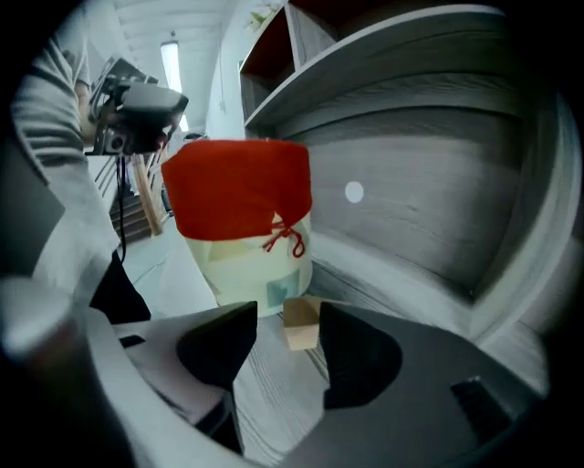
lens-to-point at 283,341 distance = 13 cm.
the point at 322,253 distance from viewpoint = 28 cm.
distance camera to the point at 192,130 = 299 cm.
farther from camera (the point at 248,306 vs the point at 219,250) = The point at 219,250.
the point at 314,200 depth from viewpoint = 41 cm.
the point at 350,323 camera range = 6 cm.
